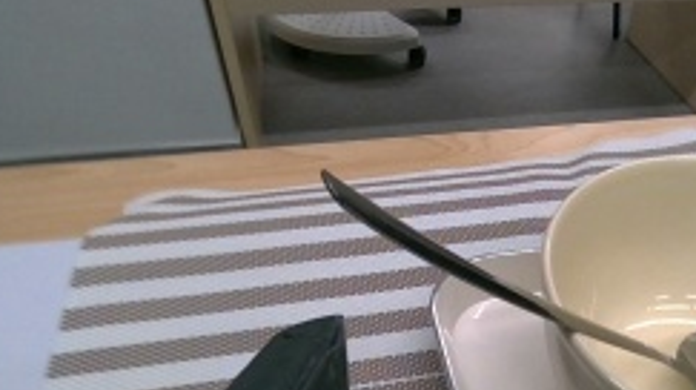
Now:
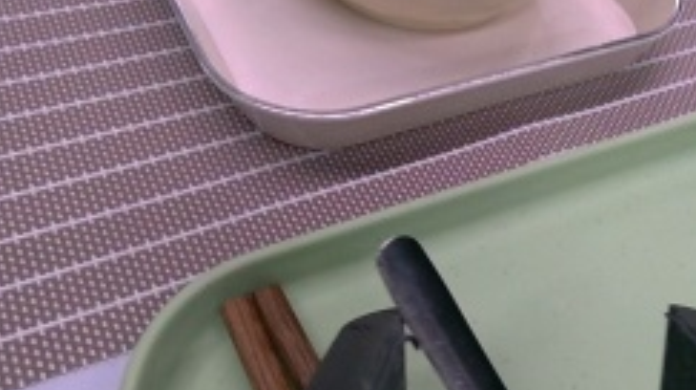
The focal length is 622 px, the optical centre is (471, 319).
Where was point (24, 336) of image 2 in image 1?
out of view
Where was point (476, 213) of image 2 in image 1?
out of view
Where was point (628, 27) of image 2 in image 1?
out of view
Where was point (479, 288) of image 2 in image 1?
out of view
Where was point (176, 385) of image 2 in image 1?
out of view
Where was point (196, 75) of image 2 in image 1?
out of view
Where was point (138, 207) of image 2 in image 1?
out of view
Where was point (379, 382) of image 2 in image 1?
on the gripper
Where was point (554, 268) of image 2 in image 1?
out of view
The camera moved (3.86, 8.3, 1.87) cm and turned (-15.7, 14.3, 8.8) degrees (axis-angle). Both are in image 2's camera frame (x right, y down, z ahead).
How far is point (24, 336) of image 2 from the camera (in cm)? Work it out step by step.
Match in image 1: out of view, so can't triangulate
Depth by eye ~ 12.8 cm
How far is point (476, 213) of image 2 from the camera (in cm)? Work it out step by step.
Match in image 1: out of view, so can't triangulate
Depth by eye ~ 15.4 cm
